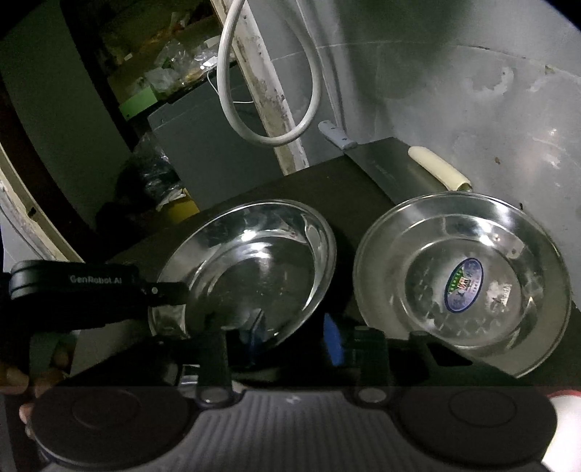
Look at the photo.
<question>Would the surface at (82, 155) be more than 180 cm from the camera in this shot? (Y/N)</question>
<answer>N.</answer>
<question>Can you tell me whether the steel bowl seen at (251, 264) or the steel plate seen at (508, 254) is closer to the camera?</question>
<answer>steel plate</answer>
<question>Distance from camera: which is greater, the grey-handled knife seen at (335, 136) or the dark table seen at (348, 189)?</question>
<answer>grey-handled knife</answer>
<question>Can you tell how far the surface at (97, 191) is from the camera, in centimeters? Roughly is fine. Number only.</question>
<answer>120</answer>
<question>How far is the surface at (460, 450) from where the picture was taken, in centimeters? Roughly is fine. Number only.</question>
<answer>3</answer>
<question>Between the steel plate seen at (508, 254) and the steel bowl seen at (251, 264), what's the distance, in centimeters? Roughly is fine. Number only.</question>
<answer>20</answer>
